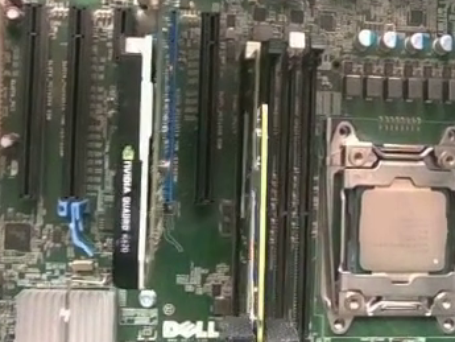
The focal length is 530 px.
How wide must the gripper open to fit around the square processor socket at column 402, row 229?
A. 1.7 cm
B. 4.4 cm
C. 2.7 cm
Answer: B.
